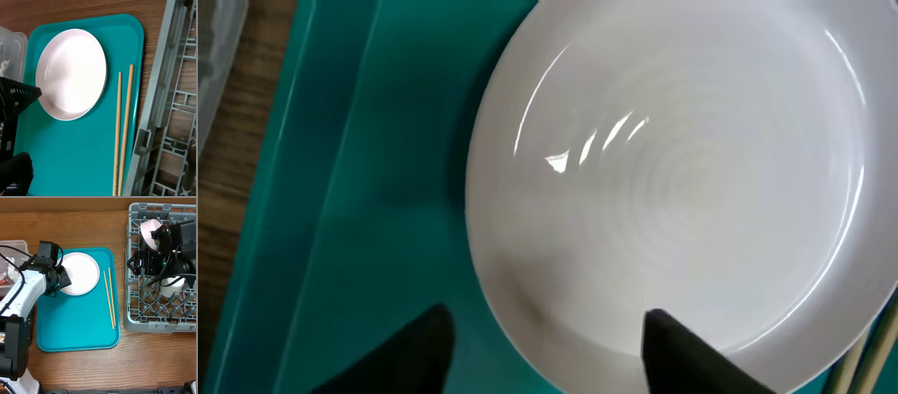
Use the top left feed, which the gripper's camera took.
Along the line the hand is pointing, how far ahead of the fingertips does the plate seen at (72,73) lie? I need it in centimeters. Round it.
Still 28 centimeters.
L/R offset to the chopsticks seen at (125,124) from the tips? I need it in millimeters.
About 16 millimeters right.
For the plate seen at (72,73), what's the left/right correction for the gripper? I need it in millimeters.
I'd say 91 millimeters left.
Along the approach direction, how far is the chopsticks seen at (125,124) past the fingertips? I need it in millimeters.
Roughly 185 millimeters ahead of the tips.
